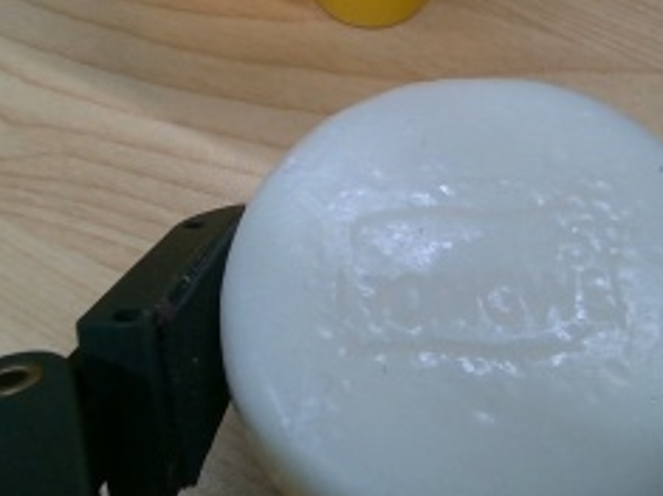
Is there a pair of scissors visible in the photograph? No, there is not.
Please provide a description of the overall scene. A large, rounded white object resembling a worn bar of soap, with a raised pattern on its face, occupies much of the view above a light wood-grained surface. A black gripper part touches or adjoins its left side. Part of a yellow object is visible at the top edge.
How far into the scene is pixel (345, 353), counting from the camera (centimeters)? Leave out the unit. 6.7
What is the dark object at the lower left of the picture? A black gripper finger.
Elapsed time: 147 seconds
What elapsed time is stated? 147 seconds.
